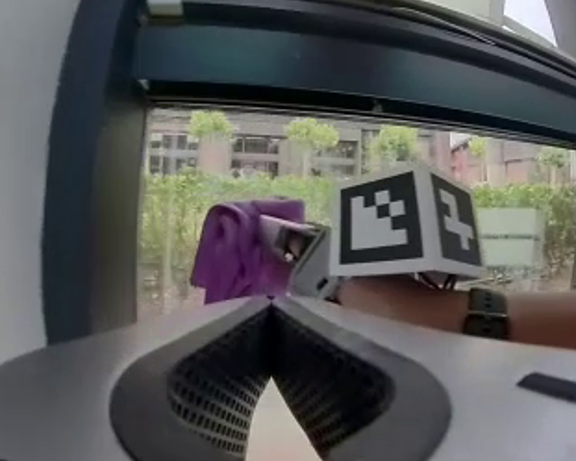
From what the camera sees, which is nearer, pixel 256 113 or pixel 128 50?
pixel 128 50

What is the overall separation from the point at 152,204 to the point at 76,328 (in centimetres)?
17.8

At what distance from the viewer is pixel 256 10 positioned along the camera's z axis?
203mm

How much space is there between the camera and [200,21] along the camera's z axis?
207mm

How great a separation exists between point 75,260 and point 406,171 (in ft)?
0.780

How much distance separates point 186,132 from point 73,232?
197 mm

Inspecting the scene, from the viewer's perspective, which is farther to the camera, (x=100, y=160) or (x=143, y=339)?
(x=100, y=160)

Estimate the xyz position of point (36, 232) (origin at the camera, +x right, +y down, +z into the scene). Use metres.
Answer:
(-0.189, 0.012, 0.169)

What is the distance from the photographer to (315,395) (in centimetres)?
9.2

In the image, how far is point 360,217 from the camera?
0.551 ft

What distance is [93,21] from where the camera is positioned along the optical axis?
15.1cm

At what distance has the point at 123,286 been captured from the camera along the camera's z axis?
262 mm

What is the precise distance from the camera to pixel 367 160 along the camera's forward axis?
379mm

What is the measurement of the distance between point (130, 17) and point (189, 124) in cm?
15.6

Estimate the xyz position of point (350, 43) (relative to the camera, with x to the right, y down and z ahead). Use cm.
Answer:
(6.8, -18.7, 24.0)

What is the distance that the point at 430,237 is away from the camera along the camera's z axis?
0.470 feet

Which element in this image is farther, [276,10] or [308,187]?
[308,187]

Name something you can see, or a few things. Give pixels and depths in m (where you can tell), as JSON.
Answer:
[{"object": "cloth", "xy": [232, 247], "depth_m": 0.303}, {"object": "glass", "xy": [232, 156]}, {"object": "dark crossbar", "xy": [382, 54], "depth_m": 0.249}]
